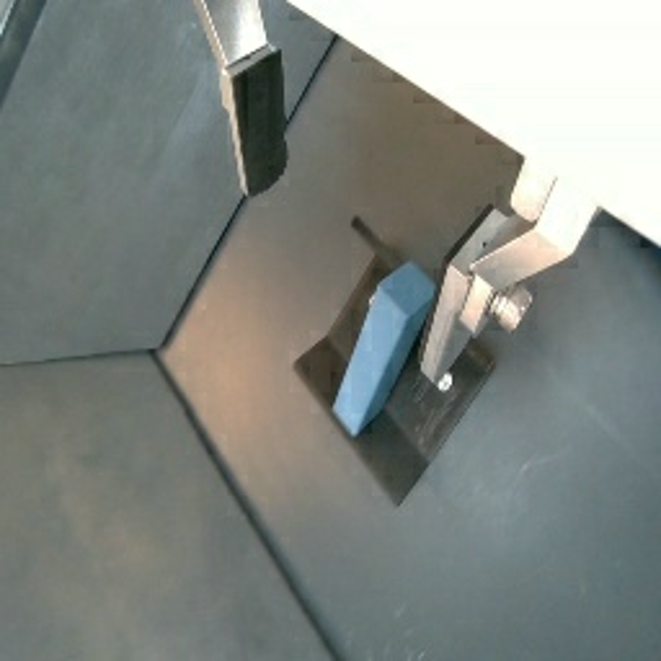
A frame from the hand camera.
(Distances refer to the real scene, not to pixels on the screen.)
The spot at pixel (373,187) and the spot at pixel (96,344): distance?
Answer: 12.3 inches
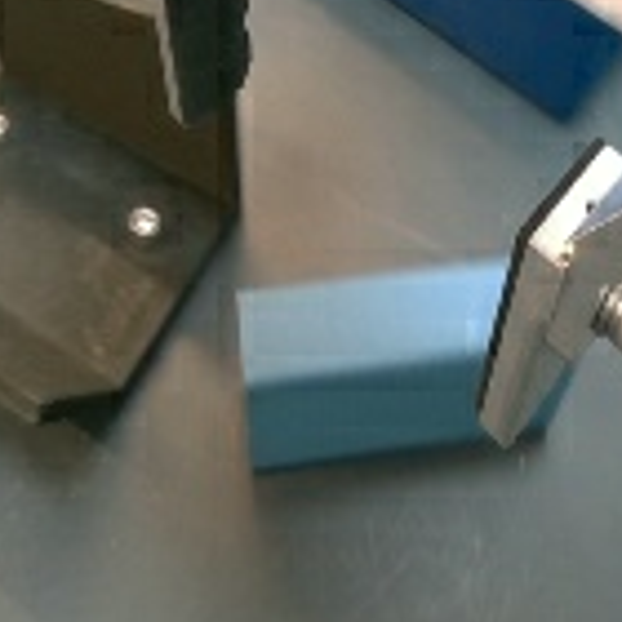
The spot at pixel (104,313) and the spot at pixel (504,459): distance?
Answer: 5.5 inches
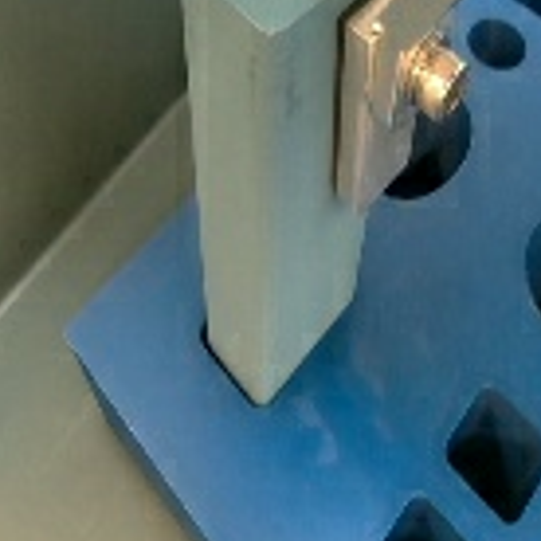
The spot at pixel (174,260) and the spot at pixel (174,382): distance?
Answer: 1.3 inches
